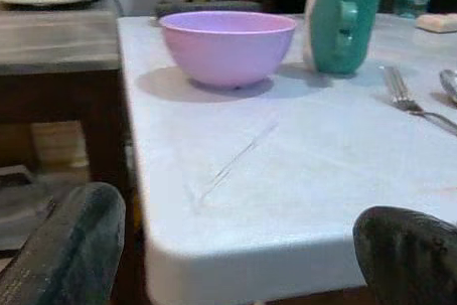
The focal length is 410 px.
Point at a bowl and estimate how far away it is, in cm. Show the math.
Pixel: (226, 45)
Endpoints: (169, 49), (288, 49)
Size in the image = 288 − 169 = 119 px
Actual size ≈ 12.1 cm
Depth = focal length × actual size ÷ size in the image = 410 × 12.1 ÷ 119 = 41.7 cm
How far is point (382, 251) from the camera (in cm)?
9.3
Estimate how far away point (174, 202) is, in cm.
25.5
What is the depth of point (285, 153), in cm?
31.3
